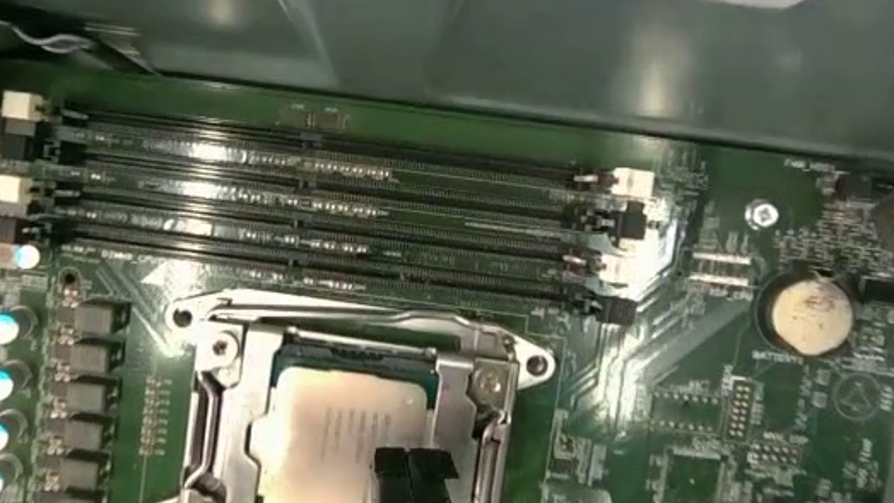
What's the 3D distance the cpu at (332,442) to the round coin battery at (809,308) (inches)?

5

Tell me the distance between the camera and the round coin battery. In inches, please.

7

